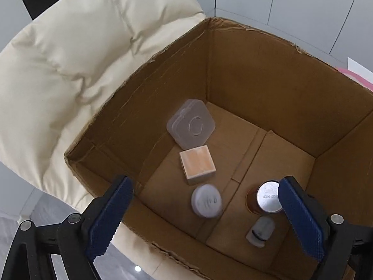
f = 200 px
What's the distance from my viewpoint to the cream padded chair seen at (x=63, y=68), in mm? Roughly 250 mm
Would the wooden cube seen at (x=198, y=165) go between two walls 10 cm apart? Yes
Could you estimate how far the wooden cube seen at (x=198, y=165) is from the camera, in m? Roughly 0.326 m
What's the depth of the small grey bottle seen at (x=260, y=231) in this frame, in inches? Roughly 11.6 in
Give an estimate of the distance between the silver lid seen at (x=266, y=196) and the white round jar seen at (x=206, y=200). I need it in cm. Roughly 9.8 cm
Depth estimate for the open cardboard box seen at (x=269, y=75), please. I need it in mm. Roughly 296 mm
